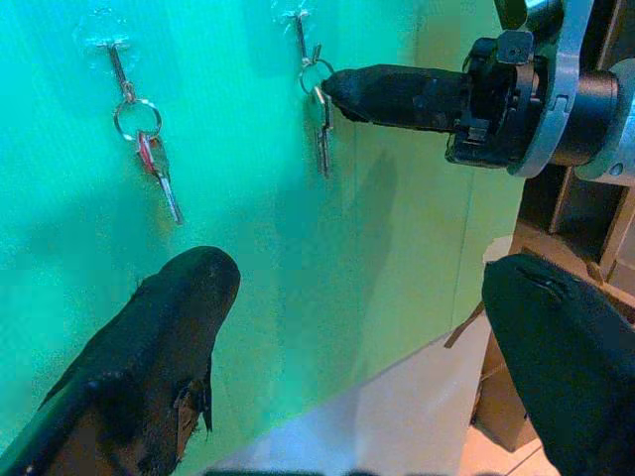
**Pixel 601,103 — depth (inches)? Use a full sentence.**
In camera coordinates, pixel 601,103 has a depth of 7.1 in.

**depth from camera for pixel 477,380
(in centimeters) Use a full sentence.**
Looking through the camera, pixel 477,380 is about 53.5 cm away.

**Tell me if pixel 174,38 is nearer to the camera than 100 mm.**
no

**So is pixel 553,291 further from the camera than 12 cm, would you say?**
no

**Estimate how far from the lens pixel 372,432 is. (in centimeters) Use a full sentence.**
The z-distance from the camera to pixel 372,432 is 45.0 cm.

